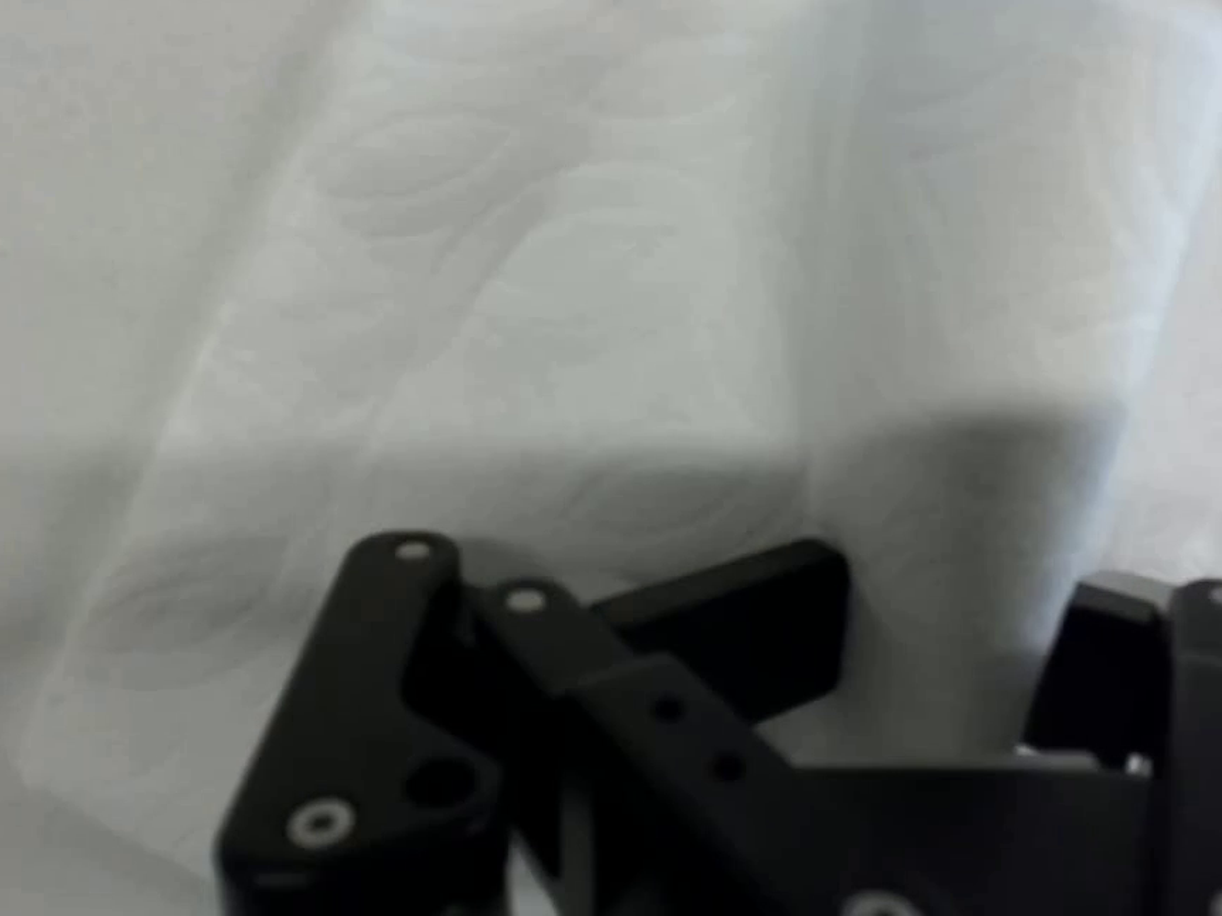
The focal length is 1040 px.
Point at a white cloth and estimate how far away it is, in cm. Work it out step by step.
Pixel: (707, 281)
Opposite edges: (254, 241), (1063, 600)
Apparent span = √((1063 - 254)² + (600 - 241)²) = 885 px
Real span ≈ 11.7 cm
Distance from the camera = focal length × real span / apparent span = 1040 × 11.7 / 885 = 13.7 cm
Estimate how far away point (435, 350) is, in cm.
15.0
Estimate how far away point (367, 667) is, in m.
0.105
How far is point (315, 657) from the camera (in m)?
0.106
